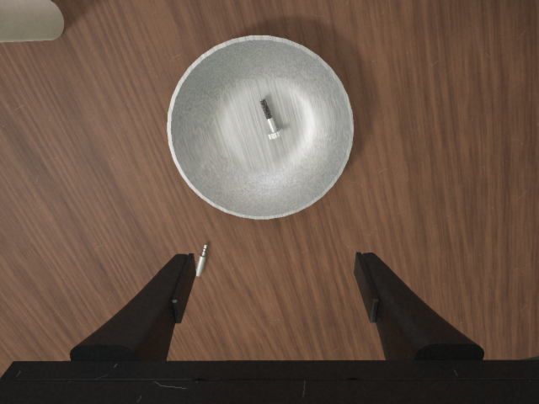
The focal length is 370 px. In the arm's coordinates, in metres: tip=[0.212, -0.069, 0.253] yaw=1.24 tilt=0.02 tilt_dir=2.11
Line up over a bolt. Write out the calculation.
Bolt: pixel (269, 119)
Spot straight below the gripper: (271, 131)
Gap right in the picture ≈ -0.001 m
Gap up in the picture ≈ 0.011 m
Picture right, in the arm's axes = (cos(yaw), sin(yaw)) = (cos(1.24), sin(1.24)) = (0.325, 0.946)
Picture up, in the arm's axes = (-sin(yaw), cos(yaw)) = (-0.946, 0.325)
Move = gap right × picture right + gap up × picture up = -0.001 × (0.325, 0.946) + 0.011 × (-0.946, 0.325) = (-0.011, 0.003) m
Goal = tip + move = (0.212, -0.069) + (-0.011, 0.003) = (0.201, -0.066) m
Length of the move = √((-0.011)² + 0.003²) = 0.011 m
Lined up to begin with (within 0.02 m)? 0.011 < 0.02, so yes
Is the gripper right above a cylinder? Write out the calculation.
Cylinder: pixel (29, 20)
Spot straight below the gripper: (271, 131)
Gap right in the picture ≈ -0.169 m
Gap up in the picture ≈ 0.091 m
Picture right, in the arm's axes = (cos(yaw), sin(yaw)) = (cos(1.24), sin(1.24)) = (0.325, 0.946)
Picture up, in the arm's axes = (-sin(yaw), cos(yaw)) = (-0.946, 0.325)
Move = gap right × picture right + gap up × picture up = -0.169 × (0.325, 0.946) + 0.091 × (-0.946, 0.325) = (-0.141, -0.130) m
Goal = tip + move = (0.212, -0.069) + (-0.141, -0.130) = (0.071, -0.199) m
Length of the move = √((-0.141)² + (-0.130)²) = 0.192 m
Lined up (within 0.02 m)? 0.192 ≥ 0.02, so no
